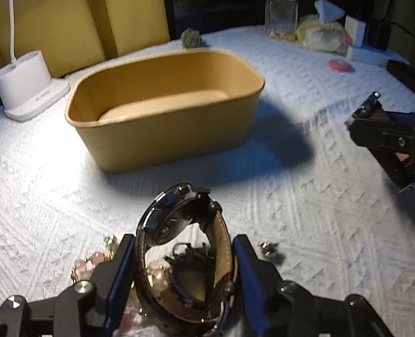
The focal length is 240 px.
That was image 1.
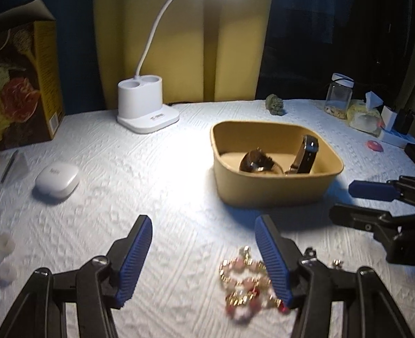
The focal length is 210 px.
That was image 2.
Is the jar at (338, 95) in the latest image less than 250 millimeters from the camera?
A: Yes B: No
B
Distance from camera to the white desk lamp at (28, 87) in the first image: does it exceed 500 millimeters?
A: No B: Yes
A
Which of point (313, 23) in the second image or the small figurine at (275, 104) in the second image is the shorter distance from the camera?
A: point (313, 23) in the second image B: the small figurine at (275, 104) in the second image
B
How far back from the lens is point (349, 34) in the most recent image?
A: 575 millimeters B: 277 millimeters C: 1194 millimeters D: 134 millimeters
A
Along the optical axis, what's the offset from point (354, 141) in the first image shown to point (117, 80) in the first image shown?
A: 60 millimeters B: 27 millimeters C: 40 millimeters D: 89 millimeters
D
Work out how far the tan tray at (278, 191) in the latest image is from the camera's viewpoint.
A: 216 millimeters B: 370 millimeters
A
